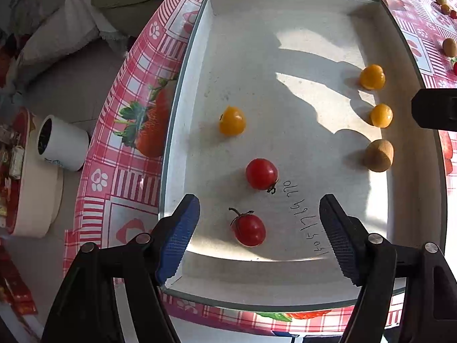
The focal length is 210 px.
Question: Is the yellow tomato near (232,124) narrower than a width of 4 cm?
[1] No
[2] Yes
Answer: 2

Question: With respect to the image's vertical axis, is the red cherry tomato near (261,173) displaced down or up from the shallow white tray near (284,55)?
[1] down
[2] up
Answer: 1

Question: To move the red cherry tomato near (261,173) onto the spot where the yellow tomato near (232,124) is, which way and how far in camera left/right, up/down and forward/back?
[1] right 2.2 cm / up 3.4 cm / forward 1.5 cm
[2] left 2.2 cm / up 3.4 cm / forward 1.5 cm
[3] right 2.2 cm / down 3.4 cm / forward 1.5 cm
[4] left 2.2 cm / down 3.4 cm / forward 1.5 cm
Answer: 2

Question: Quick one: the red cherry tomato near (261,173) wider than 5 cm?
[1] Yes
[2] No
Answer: 2

